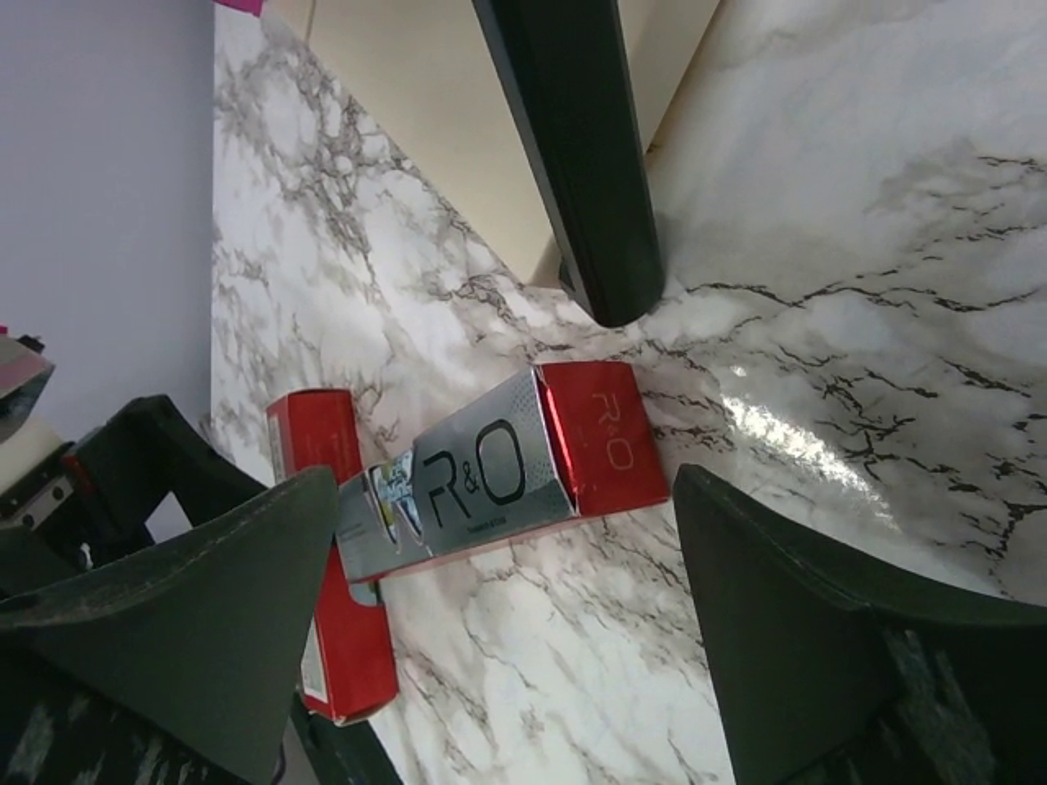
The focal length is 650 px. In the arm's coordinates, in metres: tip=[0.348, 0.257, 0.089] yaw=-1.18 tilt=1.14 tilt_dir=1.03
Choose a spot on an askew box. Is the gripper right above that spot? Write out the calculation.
Askew box: at (553, 448)
Spot straight below the gripper: (699, 451)
Gap right in the picture ≈ -0.018 m
Gap up in the picture ≈ 0.003 m
Picture right, in the arm's axes = (cos(yaw), sin(yaw)) = (cos(-1.18), sin(-1.18)) = (0.381, -0.925)
Picture up, in the arm's axes = (-sin(yaw), cos(yaw)) = (0.925, 0.381)
Move = gap right × picture right + gap up × picture up = -0.018 × (0.381, -0.925) + 0.003 × (0.925, 0.381) = (-0.004, 0.018) m
Target = tip + move = (0.348, 0.257) + (-0.004, 0.018) = (0.344, 0.275) m
Distance to move = √((-0.004)² + 0.018²) = 0.018 m
Lined up (within 0.02 m)? 0.018 < 0.02, so yes
